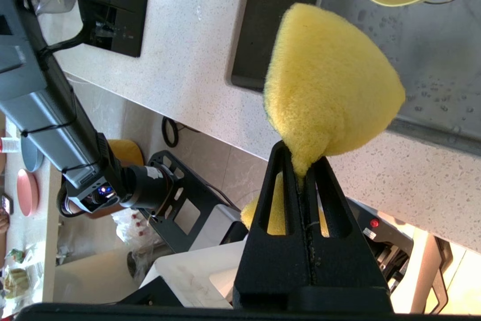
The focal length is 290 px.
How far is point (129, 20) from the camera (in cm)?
68.8
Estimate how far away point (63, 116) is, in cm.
38.8
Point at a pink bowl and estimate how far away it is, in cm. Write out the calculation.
Pixel: (27, 187)
Endpoints: (26, 170), (29, 215)
Size in pixels = √((29 - 26)² + (215 - 170)²) = 45 px
Real size ≈ 19.0 cm
Depth = focal length · real size / size in pixels = 290 · 19.0 / 45 = 122.4 cm
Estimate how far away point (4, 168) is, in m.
1.37
